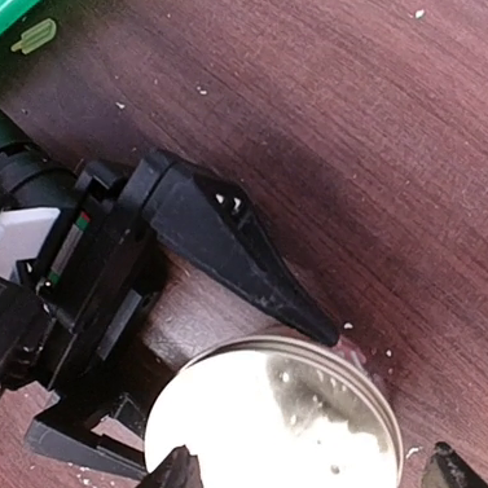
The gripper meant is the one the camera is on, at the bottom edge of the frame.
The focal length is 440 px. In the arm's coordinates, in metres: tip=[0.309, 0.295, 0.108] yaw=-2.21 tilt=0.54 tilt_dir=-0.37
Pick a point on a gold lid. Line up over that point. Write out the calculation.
Gold lid: pixel (291, 432)
Where the gripper would land: (318, 446)
Offset right in the picture: about -0.007 m
Offset up in the picture: about 0.004 m
Picture right, in the arm's axes = (cos(yaw), sin(yaw)) = (cos(-2.21), sin(-2.21)) = (-0.597, -0.803)
Picture up, in the arm's axes = (-sin(yaw), cos(yaw)) = (0.803, -0.597)
Move = offset right * picture right + offset up * picture up = -0.007 * (-0.597, -0.803) + 0.004 * (0.803, -0.597) = (0.007, 0.003) m
Goal = tip + move = (0.309, 0.295) + (0.007, 0.003) = (0.316, 0.298) m
Distance to move = sqrt(0.007^2 + 0.003^2) = 0.008 m
Lined up before the move (within 0.02 m)? 0.008 < 0.02, so yes
